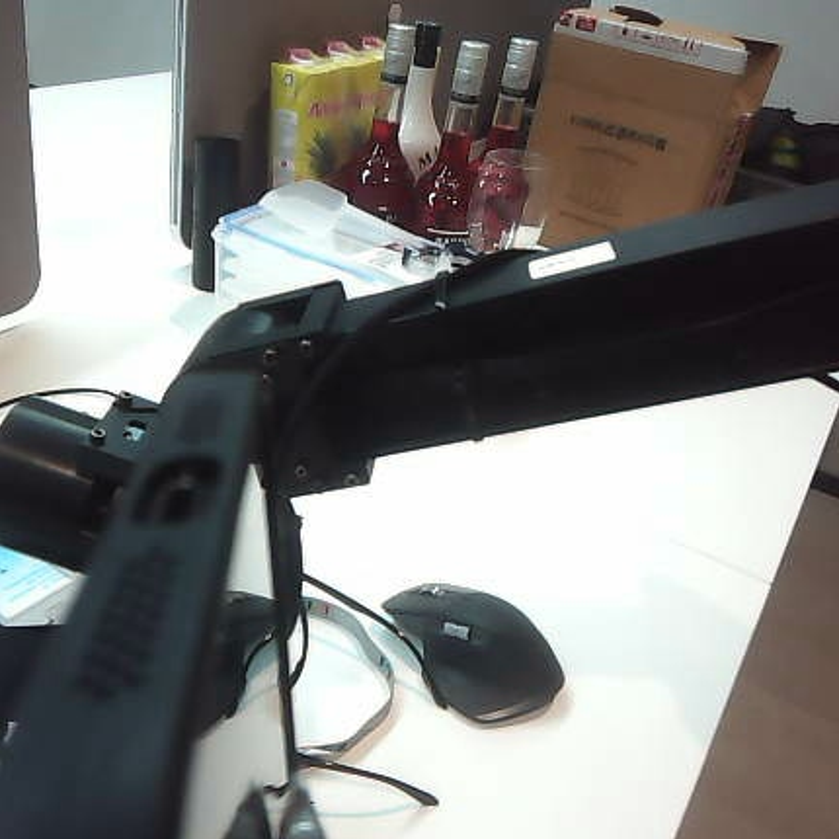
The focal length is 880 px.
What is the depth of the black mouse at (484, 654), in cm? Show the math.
Actual span ~ 9.9 cm
Endpoints: (438, 583), (523, 714)
Apparent span = sqrt((523 - 438)**2 + (714 - 583)**2) = 156 px
Depth = focal length * actual span / apparent span = 880 * 9.9 / 156 = 55.8 cm
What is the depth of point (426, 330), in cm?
27.5
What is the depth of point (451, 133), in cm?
94.8
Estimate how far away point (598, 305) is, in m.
0.267
